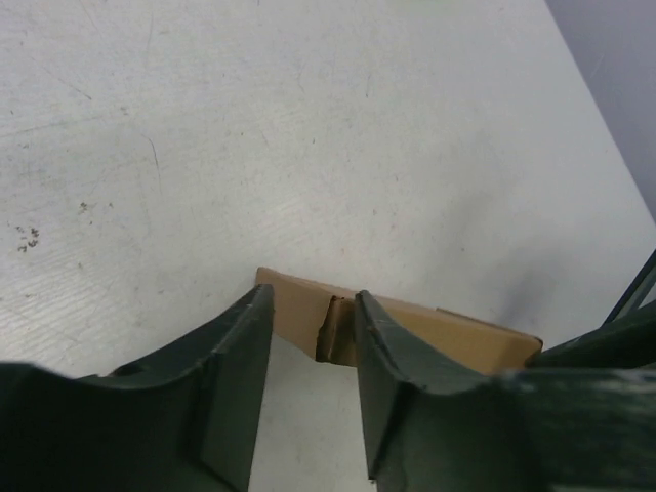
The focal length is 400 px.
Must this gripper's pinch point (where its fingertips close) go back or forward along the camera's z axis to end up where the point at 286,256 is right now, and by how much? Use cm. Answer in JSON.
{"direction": "forward", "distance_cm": 9.1}

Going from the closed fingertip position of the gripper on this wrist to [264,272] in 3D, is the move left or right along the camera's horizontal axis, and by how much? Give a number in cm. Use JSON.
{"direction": "left", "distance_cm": 2.8}

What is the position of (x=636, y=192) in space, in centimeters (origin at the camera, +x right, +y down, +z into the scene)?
(41.0, -7.7, 52.7)

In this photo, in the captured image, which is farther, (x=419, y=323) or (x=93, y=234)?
(x=93, y=234)

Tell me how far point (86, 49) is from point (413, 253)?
0.233 meters

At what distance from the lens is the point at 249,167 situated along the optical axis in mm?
242

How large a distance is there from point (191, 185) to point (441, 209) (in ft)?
0.633

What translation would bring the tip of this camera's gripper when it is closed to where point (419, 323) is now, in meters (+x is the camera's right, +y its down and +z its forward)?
(0.045, 0.014, 0.020)

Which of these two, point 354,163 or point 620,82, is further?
point 620,82

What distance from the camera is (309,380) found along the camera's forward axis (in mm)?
228

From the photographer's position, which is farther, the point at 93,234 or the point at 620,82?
the point at 620,82

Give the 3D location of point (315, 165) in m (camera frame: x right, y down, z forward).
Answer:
(-0.007, -0.056, 0.267)

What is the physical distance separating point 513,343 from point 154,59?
0.253m

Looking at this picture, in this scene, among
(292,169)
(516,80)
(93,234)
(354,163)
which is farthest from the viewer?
(516,80)

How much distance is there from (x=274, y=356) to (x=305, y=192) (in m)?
0.103

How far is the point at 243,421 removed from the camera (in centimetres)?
10.2

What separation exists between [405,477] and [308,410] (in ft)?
0.552

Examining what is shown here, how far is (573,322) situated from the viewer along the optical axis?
377mm

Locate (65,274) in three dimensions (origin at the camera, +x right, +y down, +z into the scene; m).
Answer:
(-0.118, 0.011, 0.180)

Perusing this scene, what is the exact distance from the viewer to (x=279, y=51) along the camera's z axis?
0.903 feet

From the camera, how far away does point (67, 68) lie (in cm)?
20.2

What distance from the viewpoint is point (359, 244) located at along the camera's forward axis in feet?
0.884

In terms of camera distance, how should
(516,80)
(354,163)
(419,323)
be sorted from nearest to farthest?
(419,323)
(354,163)
(516,80)

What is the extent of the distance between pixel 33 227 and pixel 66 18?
0.374ft

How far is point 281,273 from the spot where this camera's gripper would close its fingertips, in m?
0.088

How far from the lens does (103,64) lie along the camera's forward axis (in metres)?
0.212

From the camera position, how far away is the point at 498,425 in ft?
0.107
